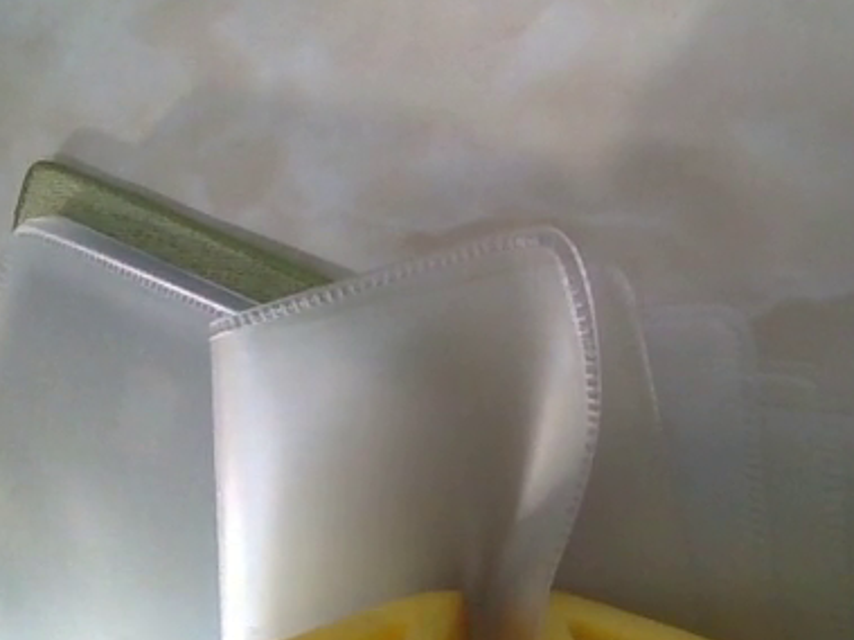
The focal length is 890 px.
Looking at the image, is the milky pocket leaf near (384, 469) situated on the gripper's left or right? Left
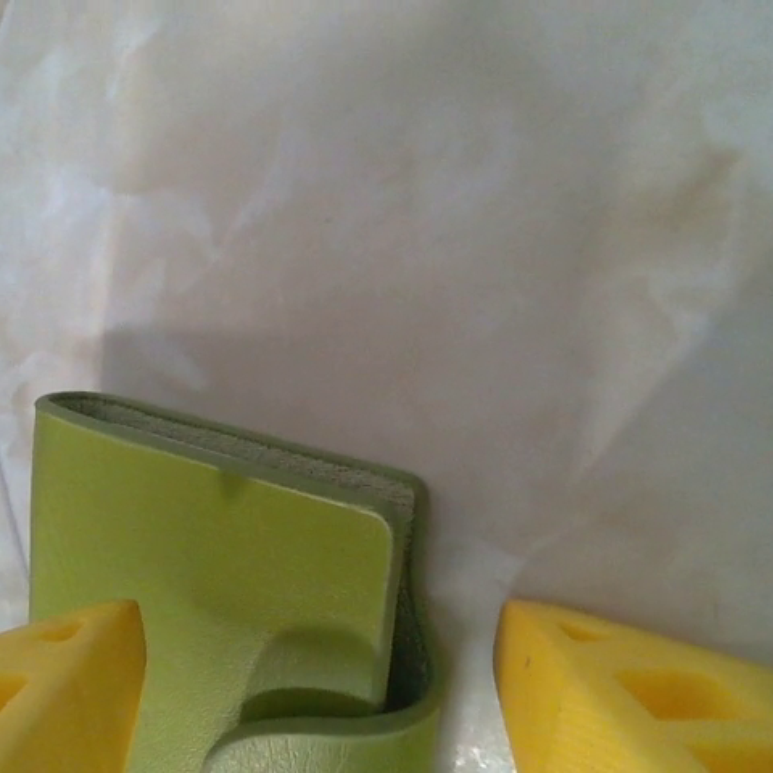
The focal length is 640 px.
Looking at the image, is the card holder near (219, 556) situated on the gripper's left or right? Left
